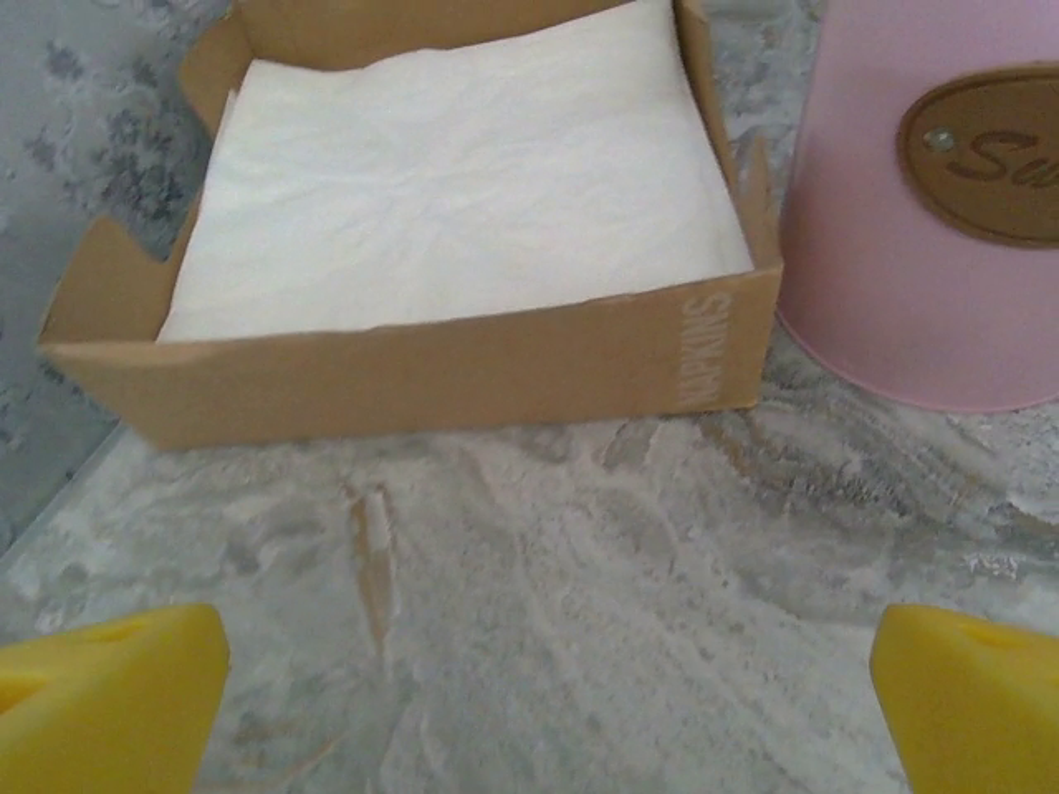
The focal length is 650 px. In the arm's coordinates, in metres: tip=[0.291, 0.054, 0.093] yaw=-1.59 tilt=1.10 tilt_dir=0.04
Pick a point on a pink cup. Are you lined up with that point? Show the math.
Pink cup: pixel (932, 315)
Spot straight below the gripper: (588, 740)
Error right in the picture ~ 0.095 m
Error up in the picture ~ 0.089 m
Picture right, in the arm's axes = (cos(yaw), sin(yaw)) = (cos(-1.59), sin(-1.59)) = (-0.019, -1.000)
Picture up, in the arm's axes = (-sin(yaw), cos(yaw)) = (1.000, -0.019)
Move = error right * picture right + error up * picture up = 0.095 * (-0.019, -1.000) + 0.089 * (1.000, -0.019) = (0.087, -0.097) m
New position = tip + move = (0.291, 0.054) + (0.087, -0.097) = (0.378, -0.043) m
Length of the move = sqrt(0.087**2 + (-0.097)**2) = 0.130 m
Lined up (within 0.02 m)? 0.130 >= 0.02, so no
